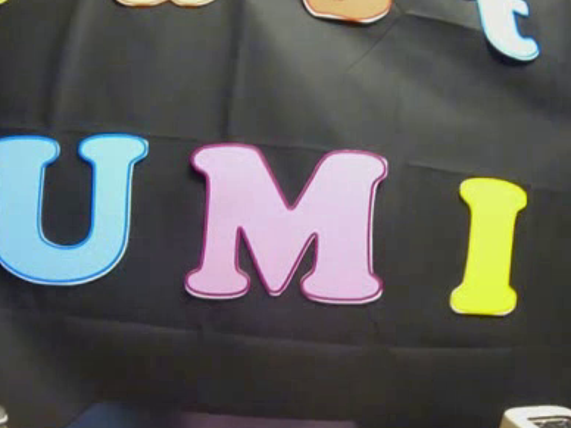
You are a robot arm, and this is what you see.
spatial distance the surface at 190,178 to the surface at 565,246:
81 cm
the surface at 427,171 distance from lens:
93 cm
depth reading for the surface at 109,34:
88 cm
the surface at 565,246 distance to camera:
95 cm
